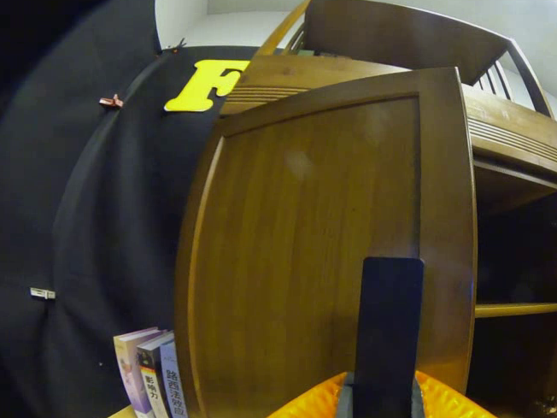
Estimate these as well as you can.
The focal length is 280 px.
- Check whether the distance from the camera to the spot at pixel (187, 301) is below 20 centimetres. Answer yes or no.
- no
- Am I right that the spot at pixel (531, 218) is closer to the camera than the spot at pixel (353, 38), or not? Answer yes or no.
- yes
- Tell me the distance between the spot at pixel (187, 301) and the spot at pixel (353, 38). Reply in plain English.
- Approximately 86.0 centimetres.
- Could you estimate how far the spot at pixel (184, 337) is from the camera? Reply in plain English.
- Depth: 23.9 centimetres.
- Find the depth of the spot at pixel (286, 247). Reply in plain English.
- Approximately 19.0 centimetres.
